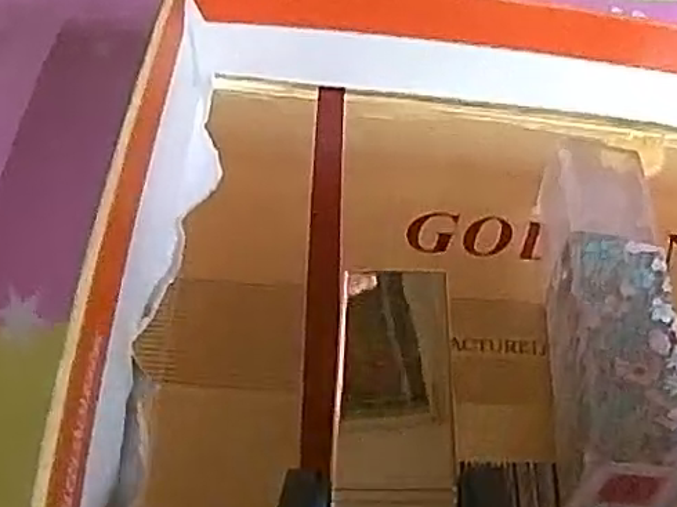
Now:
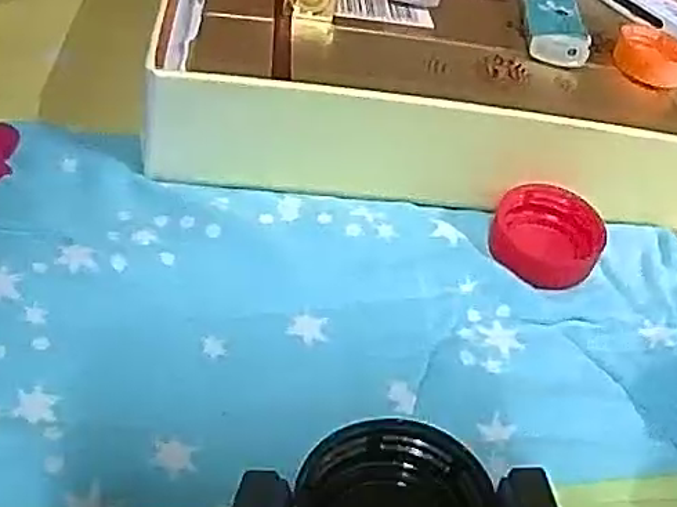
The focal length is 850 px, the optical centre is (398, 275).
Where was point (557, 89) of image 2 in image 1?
out of view
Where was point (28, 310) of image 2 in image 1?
out of view
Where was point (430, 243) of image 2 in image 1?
out of view
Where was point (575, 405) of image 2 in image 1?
out of view
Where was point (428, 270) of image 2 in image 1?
out of view
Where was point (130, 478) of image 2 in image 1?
out of view
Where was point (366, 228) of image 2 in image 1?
out of view
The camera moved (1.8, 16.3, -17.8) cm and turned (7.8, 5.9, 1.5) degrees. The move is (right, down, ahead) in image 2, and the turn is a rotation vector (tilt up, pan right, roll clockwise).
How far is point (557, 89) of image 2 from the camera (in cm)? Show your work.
Same point in image 1: out of view, so can't triangulate
Depth by eye ≈ 29.5 cm
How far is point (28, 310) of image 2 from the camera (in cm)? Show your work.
Same point in image 1: out of view, so can't triangulate
Depth by eye ≈ 17.4 cm
